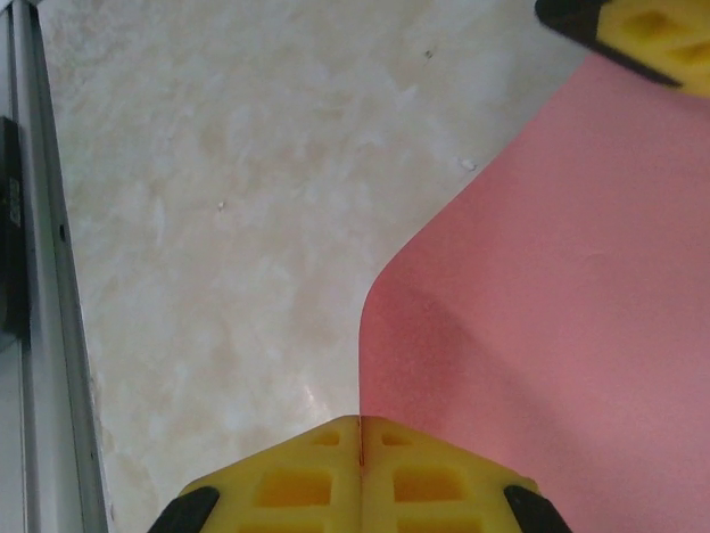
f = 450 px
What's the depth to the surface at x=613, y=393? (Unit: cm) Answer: 10.1 cm
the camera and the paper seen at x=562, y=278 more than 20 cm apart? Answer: No
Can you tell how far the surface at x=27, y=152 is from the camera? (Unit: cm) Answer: 30.1 cm
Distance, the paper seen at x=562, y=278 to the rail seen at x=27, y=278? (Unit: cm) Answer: 27.3 cm
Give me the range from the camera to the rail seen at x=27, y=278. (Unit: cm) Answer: 25.0 cm
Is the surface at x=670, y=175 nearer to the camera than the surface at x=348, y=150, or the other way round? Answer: The surface at x=670, y=175
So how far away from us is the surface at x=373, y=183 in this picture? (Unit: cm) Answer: 16.5 cm
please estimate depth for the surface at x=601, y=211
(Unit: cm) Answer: 11.5 cm
